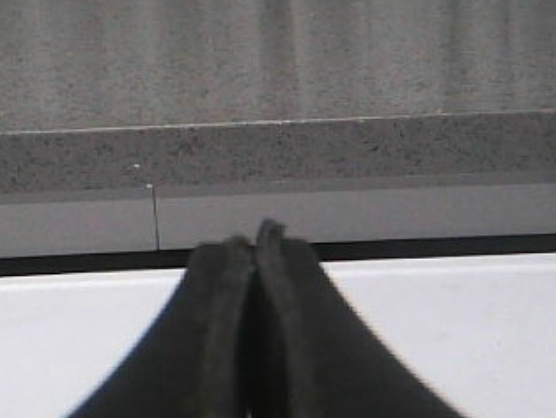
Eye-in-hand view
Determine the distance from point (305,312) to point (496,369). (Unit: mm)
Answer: 378 millimeters
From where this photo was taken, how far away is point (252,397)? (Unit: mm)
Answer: 109 millimeters
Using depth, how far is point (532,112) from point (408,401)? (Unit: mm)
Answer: 460 millimeters
